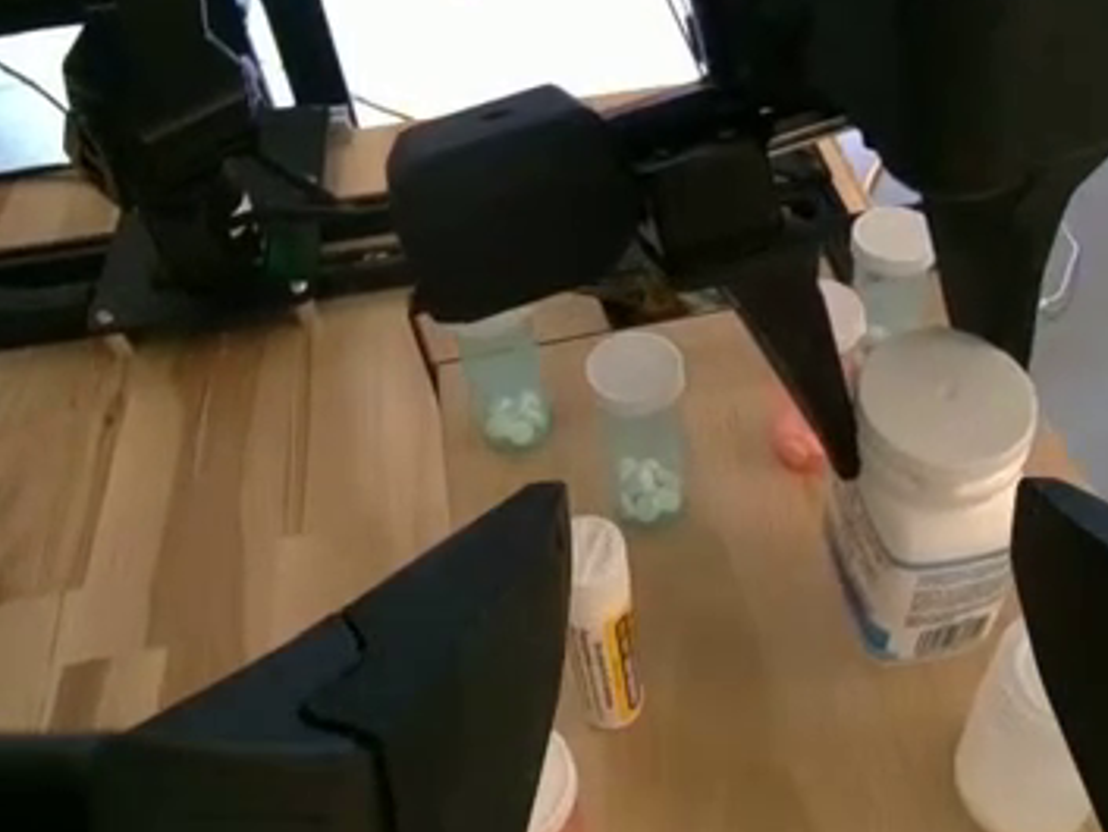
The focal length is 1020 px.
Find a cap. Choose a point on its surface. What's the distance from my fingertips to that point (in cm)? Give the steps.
Where the fingertips would meet: at (809, 522), depth ≈ 10.9 cm
Cap: at (638, 359), depth ≈ 27.7 cm
Ahead = object depth - fingertip depth = 27.7 - 10.9 = 16.8 cm
Right of the fingertips ≈ -3.0 cm
Down from the fingertips ≈ -1.6 cm
Distance = sqrt(ahead^2 + right^2 + down^2) = sqrt(16.8^2 + (-3.0)^2 + (-1.6)^2) = 17.1 cm
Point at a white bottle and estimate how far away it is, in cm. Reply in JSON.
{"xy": [946, 394], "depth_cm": 21.6}
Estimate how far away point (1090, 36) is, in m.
0.153
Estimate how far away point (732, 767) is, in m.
0.260
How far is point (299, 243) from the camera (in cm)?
59.6
